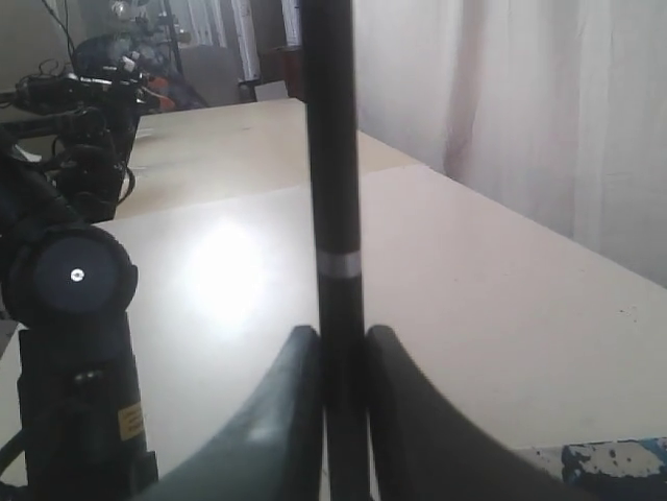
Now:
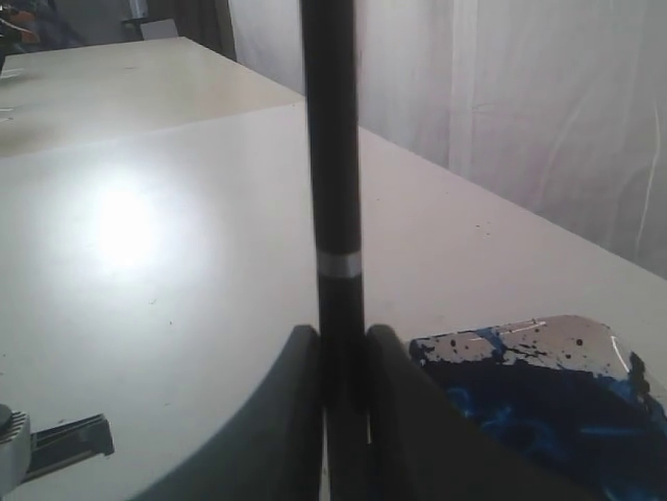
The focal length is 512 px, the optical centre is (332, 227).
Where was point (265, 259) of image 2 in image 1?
hidden
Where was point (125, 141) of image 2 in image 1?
[245, 201]
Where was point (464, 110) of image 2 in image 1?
[594, 181]
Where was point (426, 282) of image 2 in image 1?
[568, 375]
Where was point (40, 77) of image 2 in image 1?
[168, 137]
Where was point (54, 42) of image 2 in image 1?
[179, 103]
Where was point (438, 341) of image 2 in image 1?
[594, 450]
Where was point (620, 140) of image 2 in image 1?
out of view
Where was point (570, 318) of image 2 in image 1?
out of view
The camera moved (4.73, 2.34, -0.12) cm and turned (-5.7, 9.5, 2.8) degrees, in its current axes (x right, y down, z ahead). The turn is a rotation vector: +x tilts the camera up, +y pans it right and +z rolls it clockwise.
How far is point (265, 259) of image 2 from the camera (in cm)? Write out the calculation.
In image 1: hidden, so can't triangulate
Depth ≈ 59.8 cm
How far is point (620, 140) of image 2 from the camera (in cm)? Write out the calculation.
In image 1: out of view, so can't triangulate
Depth ≈ 61.6 cm
